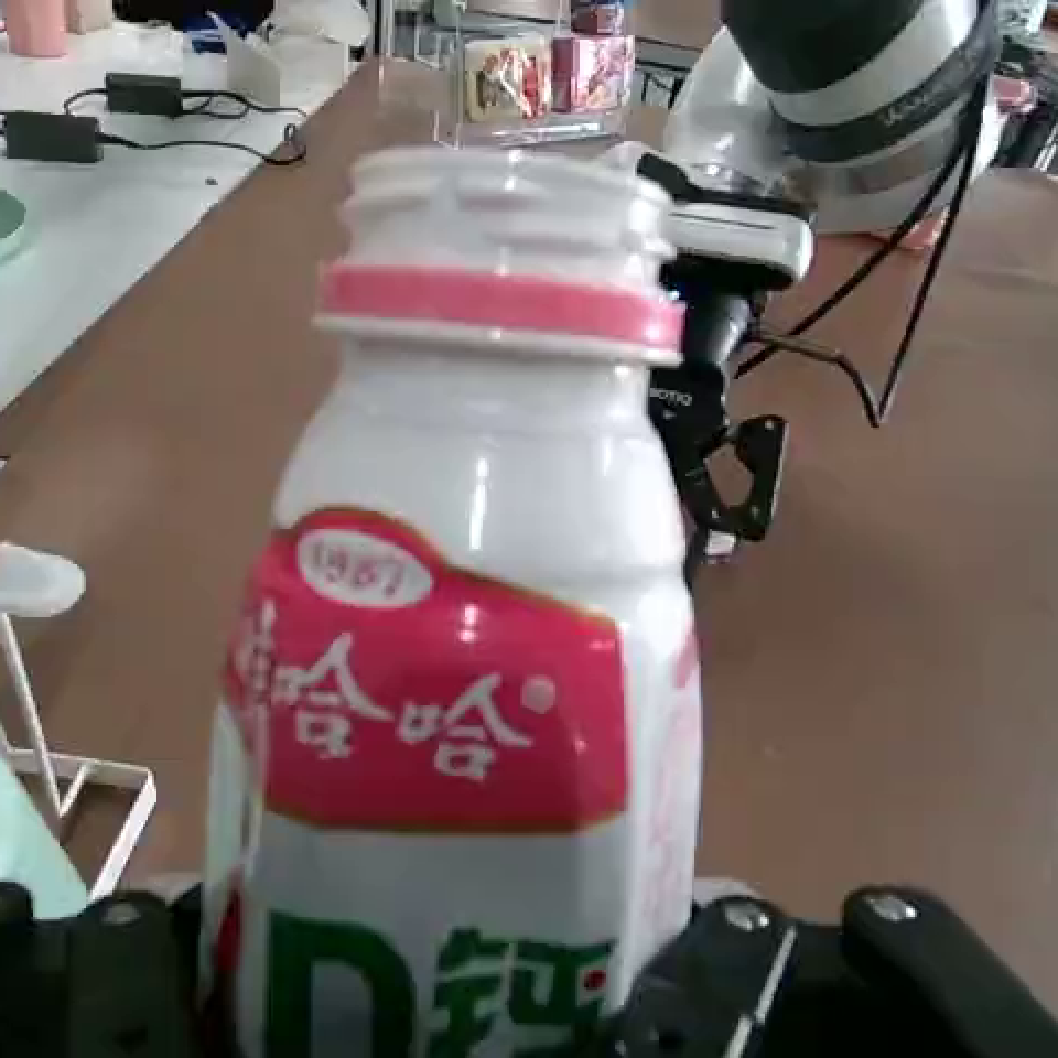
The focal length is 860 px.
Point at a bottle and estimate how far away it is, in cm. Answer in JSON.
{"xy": [459, 728], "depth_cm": 7.7}
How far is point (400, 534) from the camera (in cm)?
7.8
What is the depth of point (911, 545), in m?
0.54
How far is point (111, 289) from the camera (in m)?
0.66
